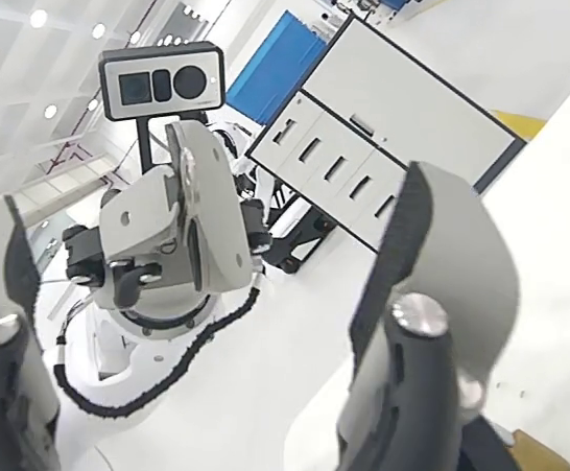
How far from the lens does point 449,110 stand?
7.743ft

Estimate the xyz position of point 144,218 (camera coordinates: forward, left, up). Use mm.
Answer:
(222, 63, 8)

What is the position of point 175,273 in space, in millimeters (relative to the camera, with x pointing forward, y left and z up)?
(224, 48, -17)

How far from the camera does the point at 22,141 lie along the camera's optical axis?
18.629 ft

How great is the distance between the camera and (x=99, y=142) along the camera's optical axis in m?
6.107

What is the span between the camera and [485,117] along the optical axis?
93.32 inches

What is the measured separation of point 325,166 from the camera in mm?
2382

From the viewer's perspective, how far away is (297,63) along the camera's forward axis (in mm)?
2178

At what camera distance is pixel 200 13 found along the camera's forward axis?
6146mm

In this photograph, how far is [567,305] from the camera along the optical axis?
36.3cm

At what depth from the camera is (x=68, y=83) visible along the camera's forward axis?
574.0cm

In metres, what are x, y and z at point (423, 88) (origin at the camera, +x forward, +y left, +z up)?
(2.314, -0.596, 0.648)
